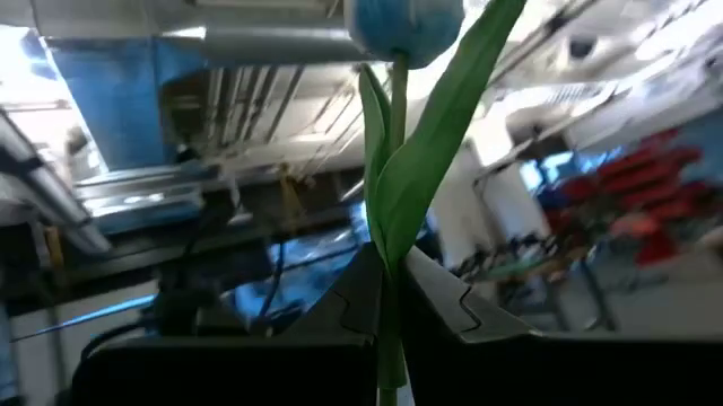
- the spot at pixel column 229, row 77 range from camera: 104.7 inches
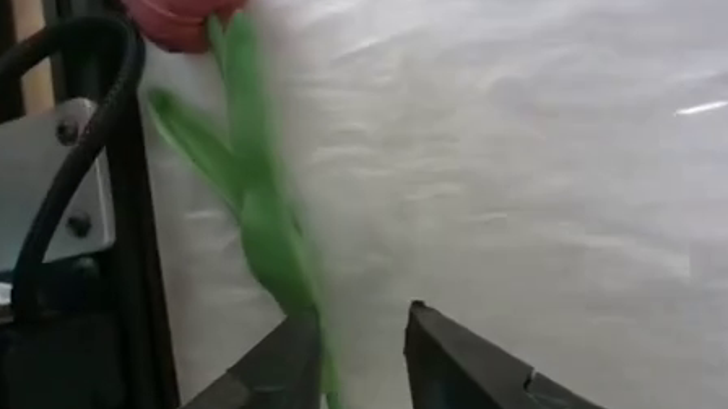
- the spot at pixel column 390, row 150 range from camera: 6.4 inches
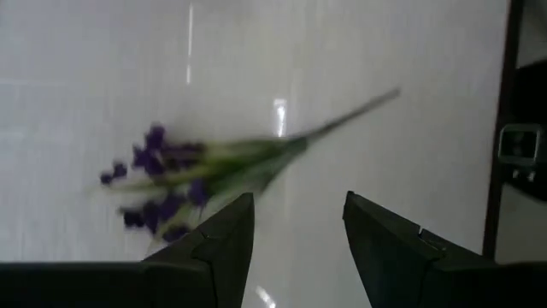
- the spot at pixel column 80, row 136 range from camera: 11.5 inches
